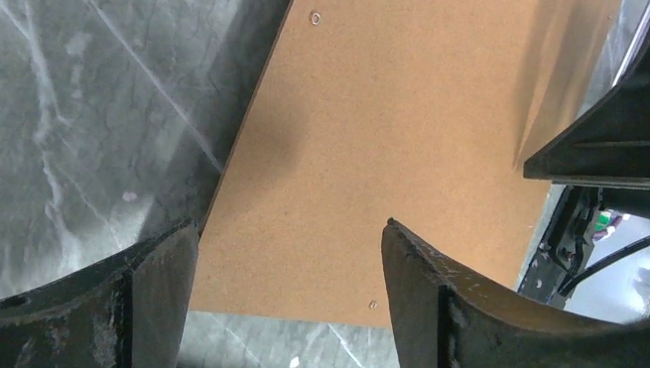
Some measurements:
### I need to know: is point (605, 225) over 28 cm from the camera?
yes

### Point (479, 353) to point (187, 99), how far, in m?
Approximately 0.132 m.

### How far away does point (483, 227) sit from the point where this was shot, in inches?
About 11.8 in from the camera.

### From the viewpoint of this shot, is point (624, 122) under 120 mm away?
no

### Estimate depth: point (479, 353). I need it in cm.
6.7 cm.

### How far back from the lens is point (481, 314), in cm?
Point (481, 314) sits about 6.9 cm away.

